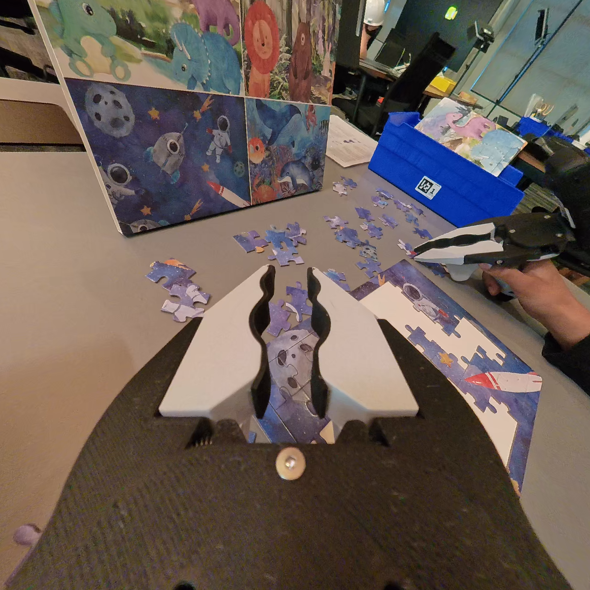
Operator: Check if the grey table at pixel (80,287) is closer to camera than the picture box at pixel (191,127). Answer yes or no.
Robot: Yes
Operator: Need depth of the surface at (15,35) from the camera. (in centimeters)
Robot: Roughly 182.8 cm from the viewpoint.
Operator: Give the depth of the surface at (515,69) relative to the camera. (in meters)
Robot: Roughly 4.323 m from the viewpoint.
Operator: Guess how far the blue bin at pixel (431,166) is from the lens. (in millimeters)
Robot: The depth is 475 mm.
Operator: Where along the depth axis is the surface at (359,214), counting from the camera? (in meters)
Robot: Around 0.402 m.
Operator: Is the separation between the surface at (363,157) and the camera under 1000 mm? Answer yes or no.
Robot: Yes
